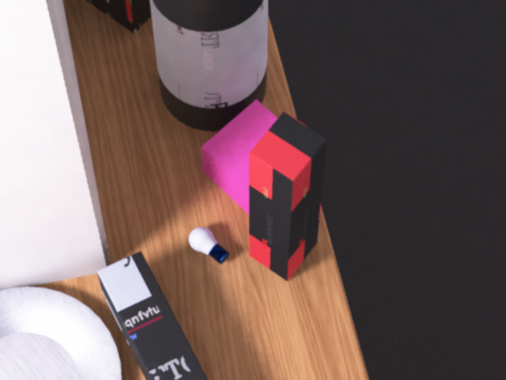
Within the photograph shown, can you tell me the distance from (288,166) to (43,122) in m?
0.172

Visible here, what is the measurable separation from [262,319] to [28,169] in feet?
0.827

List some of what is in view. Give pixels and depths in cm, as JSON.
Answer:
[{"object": "box", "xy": [285, 195], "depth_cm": 103.8}]

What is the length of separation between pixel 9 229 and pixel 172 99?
0.200 m

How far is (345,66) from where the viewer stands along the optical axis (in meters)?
1.975

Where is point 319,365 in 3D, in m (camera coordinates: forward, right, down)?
(1.146, 0.050, 0.132)

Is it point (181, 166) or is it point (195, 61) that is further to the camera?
point (181, 166)

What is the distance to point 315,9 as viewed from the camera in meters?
2.012

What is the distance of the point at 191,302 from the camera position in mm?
1168

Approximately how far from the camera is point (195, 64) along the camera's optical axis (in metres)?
1.135

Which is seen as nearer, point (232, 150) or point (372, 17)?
point (232, 150)

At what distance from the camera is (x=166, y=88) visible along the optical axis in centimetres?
120.4

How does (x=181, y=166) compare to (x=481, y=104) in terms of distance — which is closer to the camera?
(x=181, y=166)

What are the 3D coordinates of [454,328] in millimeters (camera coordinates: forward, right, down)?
(1822, 242, 167)

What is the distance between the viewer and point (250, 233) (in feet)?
3.747

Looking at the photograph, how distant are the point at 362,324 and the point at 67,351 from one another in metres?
0.731

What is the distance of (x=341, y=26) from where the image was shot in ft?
6.564

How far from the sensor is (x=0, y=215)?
3.448 feet
